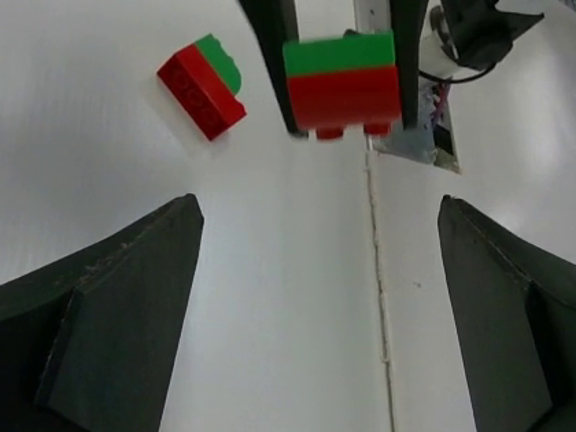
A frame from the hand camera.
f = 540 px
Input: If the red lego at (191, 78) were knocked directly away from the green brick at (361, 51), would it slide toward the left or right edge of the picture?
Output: Left
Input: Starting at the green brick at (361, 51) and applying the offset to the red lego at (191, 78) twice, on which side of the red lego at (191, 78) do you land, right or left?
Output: Left
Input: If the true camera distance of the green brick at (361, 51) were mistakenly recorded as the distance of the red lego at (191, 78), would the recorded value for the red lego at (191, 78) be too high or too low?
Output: Too low
